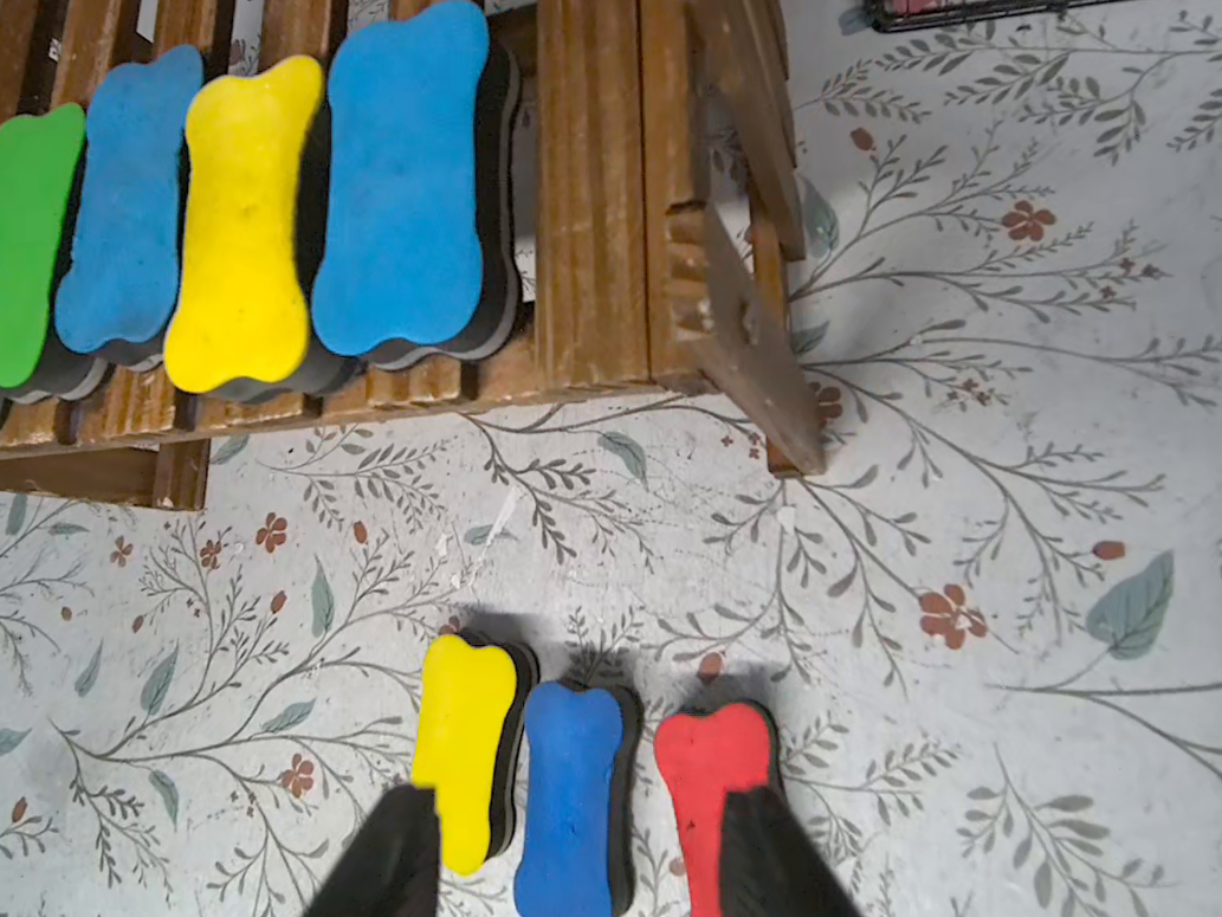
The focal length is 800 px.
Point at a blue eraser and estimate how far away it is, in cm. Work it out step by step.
Location: (120, 285)
Edges: (109, 343), (149, 64)
Apparent span = √((149 - 109)² + (343 - 64)²) = 282 px
Physical span ≈ 6.7 cm
Depth = focal length × physical span / apparent span = 800 × 6.7 / 282 = 19.0 cm
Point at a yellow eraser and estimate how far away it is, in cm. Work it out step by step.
Location: (474, 690)
Edges: (416, 749), (514, 763)
Apparent span = √((514 - 416)² + (763 - 749)²) = 99 px
Physical span ≈ 3.7 cm
Depth = focal length × physical span / apparent span = 800 × 3.7 / 99 = 29.9 cm
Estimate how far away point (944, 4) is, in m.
0.304
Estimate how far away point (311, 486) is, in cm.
36.7
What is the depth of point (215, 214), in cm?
17.8
